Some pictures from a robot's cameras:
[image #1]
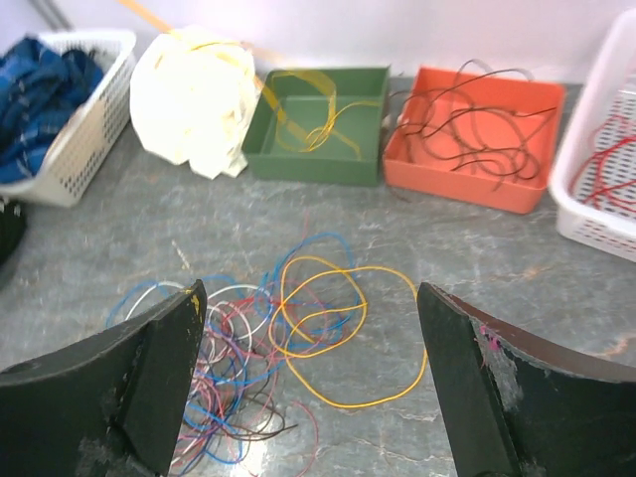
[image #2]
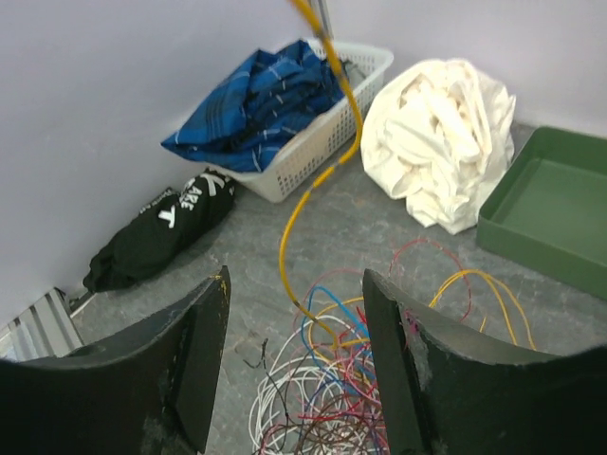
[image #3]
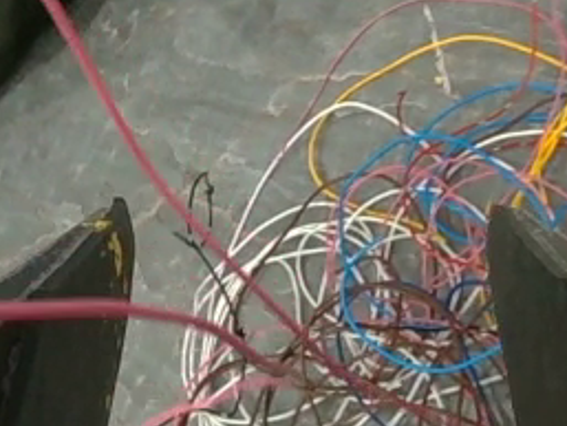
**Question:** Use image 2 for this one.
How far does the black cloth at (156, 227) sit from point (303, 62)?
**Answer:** approx. 35.6 cm

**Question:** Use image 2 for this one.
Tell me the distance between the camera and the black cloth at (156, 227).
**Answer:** approx. 59.4 cm

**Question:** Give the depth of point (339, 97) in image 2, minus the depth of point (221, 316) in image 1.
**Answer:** 10.7 cm

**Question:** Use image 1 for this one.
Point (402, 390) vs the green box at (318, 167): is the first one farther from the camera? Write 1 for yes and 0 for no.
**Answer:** 0

